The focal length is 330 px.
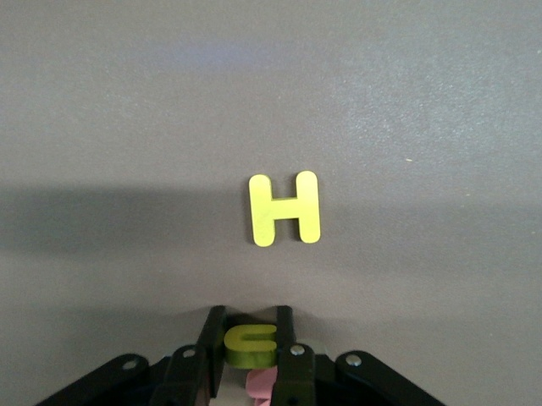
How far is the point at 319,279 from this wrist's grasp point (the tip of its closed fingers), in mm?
42

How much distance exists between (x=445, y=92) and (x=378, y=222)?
0.07m

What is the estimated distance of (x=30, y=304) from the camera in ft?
0.52

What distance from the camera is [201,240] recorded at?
15.4 centimetres

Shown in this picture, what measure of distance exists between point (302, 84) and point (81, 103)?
0.328ft

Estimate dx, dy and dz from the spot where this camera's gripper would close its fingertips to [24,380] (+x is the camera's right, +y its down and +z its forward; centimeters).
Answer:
(-11.4, 2.9, 0.0)

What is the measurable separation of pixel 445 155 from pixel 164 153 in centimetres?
12.8

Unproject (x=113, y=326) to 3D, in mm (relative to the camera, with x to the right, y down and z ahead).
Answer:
(-78, 60, 160)

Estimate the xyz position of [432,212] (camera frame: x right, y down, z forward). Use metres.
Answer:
(0.074, 0.004, 0.151)

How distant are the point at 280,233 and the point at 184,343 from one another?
7.3cm

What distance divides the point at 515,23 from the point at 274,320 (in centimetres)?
17.1

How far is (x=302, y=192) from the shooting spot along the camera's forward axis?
143 mm

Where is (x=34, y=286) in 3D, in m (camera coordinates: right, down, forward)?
(-0.116, 0.040, 0.158)

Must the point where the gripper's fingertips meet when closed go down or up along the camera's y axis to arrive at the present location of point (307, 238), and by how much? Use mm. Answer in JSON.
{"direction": "up", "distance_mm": 45}

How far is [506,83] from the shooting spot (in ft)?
0.47

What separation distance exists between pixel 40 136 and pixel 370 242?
16.0cm

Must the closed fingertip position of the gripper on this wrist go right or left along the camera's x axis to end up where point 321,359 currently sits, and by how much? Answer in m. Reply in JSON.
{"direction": "right", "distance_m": 0.029}

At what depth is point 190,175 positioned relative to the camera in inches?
5.92

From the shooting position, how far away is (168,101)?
0.15m

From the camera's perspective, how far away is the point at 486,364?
0.524 feet

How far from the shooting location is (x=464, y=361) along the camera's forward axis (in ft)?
0.52

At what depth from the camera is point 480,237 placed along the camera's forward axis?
15.2cm
